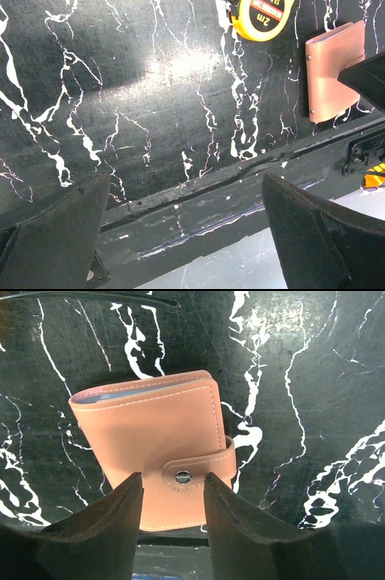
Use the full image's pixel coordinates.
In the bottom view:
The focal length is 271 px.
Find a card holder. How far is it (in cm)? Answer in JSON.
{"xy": [151, 434], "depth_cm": 13.8}
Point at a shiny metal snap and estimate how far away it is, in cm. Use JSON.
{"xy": [183, 475], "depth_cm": 15.2}
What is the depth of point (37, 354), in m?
0.14
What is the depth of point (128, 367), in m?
0.14
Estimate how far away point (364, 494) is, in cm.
18.6
